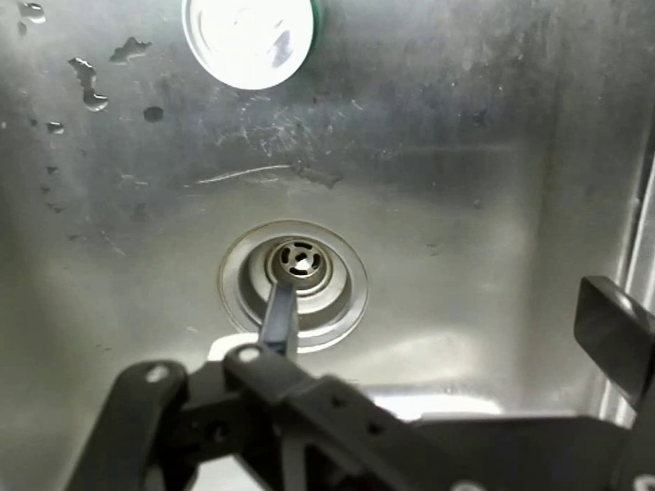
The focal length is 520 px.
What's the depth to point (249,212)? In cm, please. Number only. 37
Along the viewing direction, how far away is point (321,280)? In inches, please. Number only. 16
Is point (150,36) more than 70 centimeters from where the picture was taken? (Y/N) N.
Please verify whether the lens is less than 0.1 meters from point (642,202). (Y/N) N.
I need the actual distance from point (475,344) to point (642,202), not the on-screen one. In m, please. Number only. 0.20
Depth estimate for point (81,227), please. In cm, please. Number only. 37
